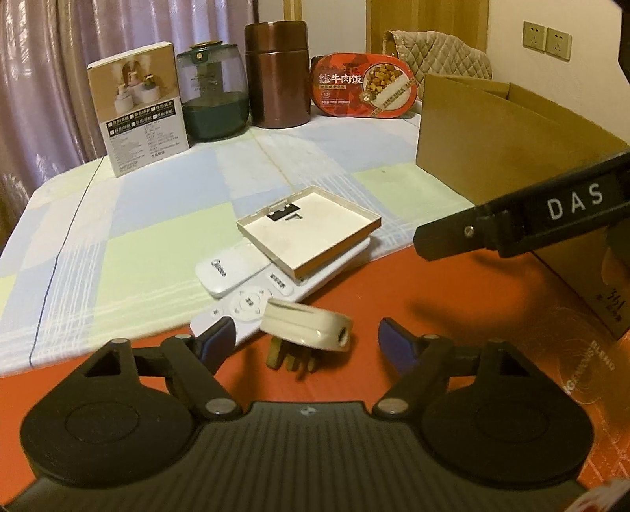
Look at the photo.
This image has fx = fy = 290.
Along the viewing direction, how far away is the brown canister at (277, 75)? 42.1 cm, roughly.
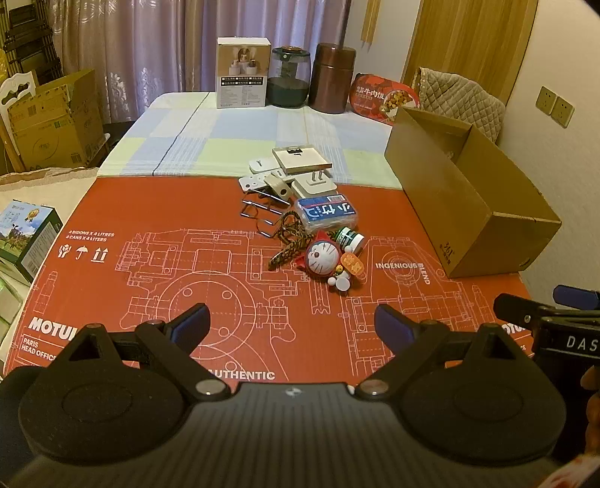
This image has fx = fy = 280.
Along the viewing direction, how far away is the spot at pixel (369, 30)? 90.1 cm, roughly.
